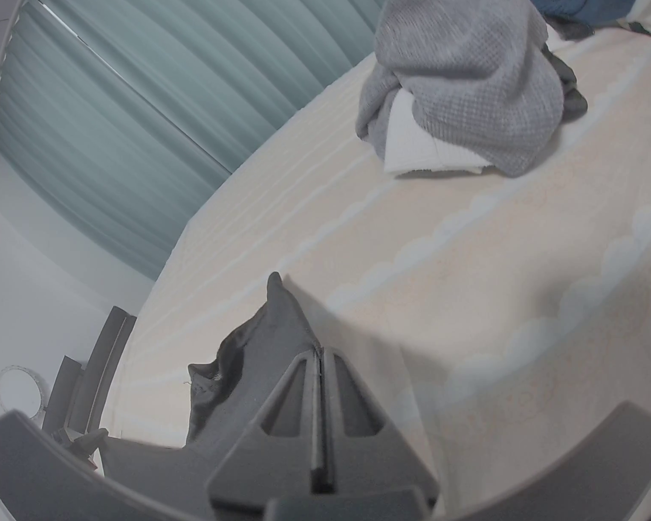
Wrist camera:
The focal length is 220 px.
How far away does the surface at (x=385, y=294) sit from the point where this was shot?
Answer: approx. 13.1 centimetres
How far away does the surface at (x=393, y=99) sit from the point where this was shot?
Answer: approx. 16.6 centimetres
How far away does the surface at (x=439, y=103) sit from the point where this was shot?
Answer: approx. 9.9 centimetres
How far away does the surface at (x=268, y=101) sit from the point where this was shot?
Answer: approx. 99.4 centimetres
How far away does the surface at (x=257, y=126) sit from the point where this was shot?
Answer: approx. 108.4 centimetres
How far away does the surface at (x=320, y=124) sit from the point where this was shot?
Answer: approx. 45.0 centimetres
